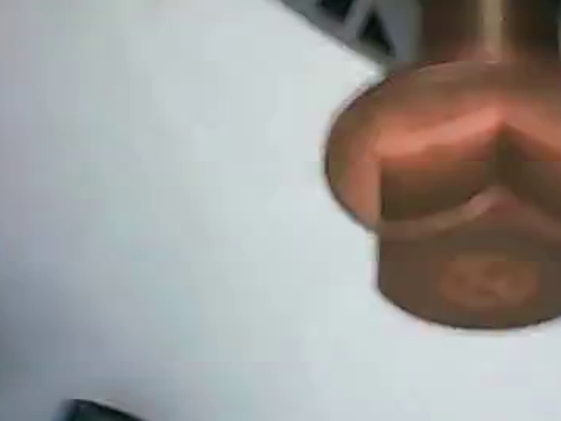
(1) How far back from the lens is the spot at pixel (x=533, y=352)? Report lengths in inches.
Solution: 10.8 inches
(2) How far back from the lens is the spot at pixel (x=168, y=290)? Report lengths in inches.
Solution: 11.2 inches
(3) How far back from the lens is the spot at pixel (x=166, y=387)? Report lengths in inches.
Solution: 11.3 inches
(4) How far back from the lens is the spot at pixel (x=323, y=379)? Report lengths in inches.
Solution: 11.1 inches
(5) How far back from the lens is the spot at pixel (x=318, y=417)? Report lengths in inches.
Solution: 11.1 inches
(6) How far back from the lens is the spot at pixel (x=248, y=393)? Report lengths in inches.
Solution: 11.2 inches
